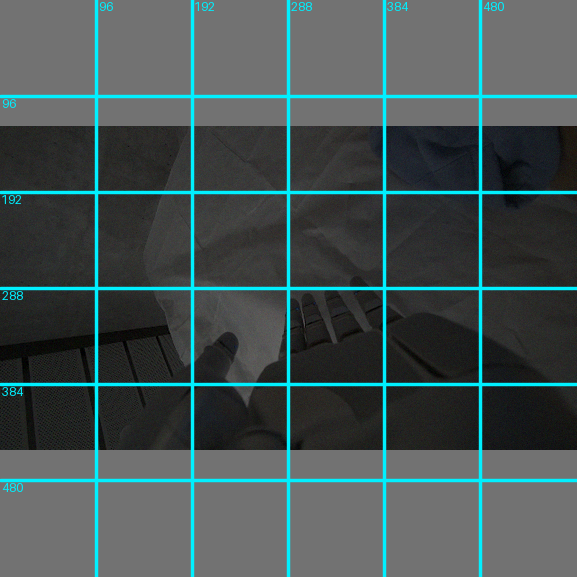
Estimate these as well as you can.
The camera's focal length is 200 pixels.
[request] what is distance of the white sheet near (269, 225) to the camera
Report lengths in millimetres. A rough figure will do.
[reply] Estimated at 532 mm.
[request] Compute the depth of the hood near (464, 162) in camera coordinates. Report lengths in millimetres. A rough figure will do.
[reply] 280 mm or so.
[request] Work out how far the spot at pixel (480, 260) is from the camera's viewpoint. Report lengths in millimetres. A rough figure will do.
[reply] Maybe 304 mm.
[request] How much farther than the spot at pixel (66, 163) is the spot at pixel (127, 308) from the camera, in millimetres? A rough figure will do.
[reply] The spot at pixel (127, 308) sits 523 mm further back.
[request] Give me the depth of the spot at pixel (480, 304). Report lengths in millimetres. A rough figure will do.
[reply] Its depth is about 289 mm.
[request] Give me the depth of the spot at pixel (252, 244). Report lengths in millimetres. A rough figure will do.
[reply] About 525 mm.
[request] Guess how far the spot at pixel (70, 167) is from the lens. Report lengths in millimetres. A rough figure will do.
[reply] Looks like 701 mm.
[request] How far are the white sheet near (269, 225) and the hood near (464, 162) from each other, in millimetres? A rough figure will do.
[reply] 384 mm or so.
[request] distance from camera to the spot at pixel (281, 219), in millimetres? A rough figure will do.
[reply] The depth is 511 mm.
